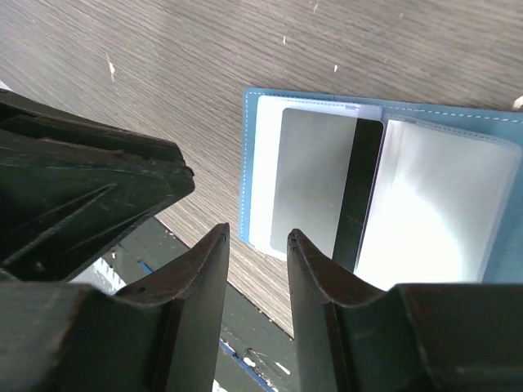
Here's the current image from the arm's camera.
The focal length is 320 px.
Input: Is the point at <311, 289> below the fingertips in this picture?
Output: Yes
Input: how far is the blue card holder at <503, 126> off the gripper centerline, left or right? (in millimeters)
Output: Right: 99 mm
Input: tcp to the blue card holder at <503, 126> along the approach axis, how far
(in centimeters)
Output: ~2.1 cm
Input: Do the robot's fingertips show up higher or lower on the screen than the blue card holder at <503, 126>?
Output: Lower
